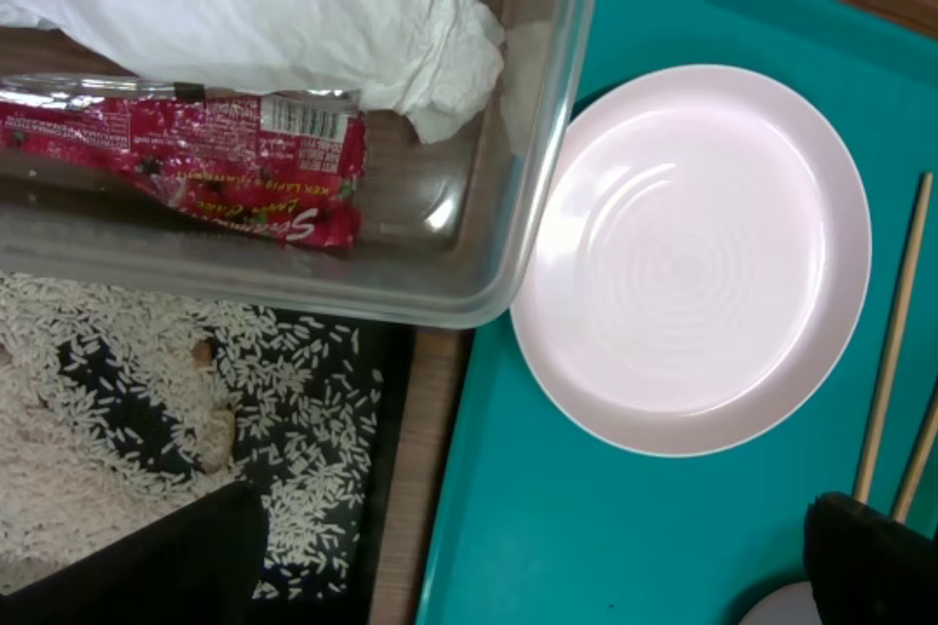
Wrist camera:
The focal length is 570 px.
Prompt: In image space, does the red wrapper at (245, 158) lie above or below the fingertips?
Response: above

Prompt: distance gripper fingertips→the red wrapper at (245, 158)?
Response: 19.9 cm

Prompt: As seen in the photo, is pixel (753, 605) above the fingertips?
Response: no

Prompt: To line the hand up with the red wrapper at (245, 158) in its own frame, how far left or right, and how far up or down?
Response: left 11.7 cm and up 3.0 cm

